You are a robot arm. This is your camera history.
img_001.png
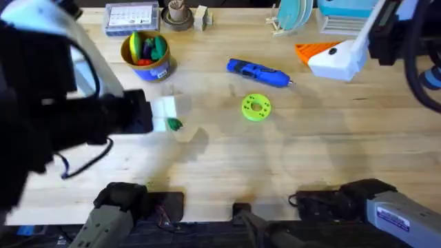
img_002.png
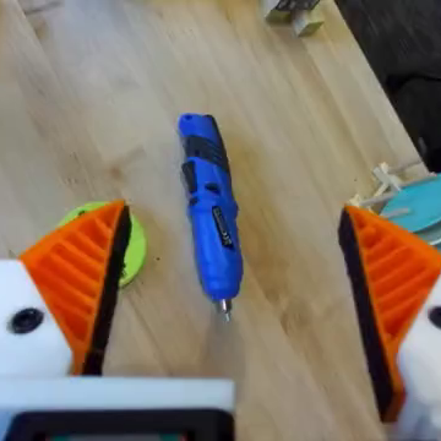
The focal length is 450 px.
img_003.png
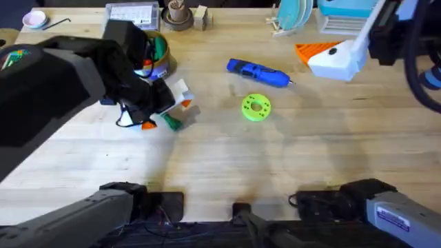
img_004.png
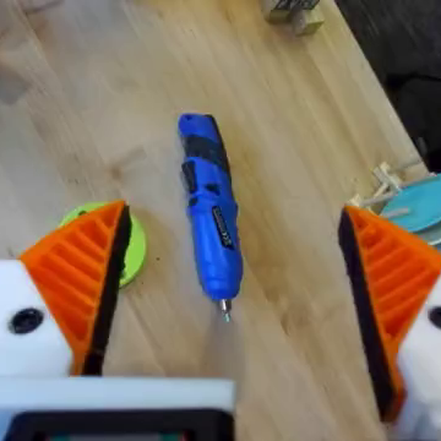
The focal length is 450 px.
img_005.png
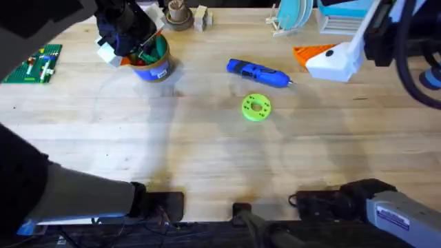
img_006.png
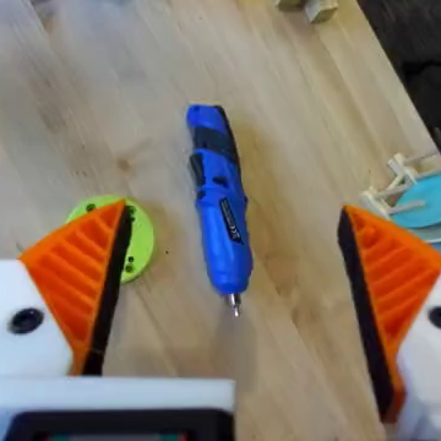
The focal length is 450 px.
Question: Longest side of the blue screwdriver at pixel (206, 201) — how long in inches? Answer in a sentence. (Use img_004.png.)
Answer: It's about 8.1 inches long.

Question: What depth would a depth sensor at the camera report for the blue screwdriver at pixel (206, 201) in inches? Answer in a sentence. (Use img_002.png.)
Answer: I'd say 18.4 inches.

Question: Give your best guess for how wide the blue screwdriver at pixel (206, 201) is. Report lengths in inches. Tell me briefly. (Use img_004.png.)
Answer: The blue screwdriver at pixel (206, 201): about 2.1 inches.

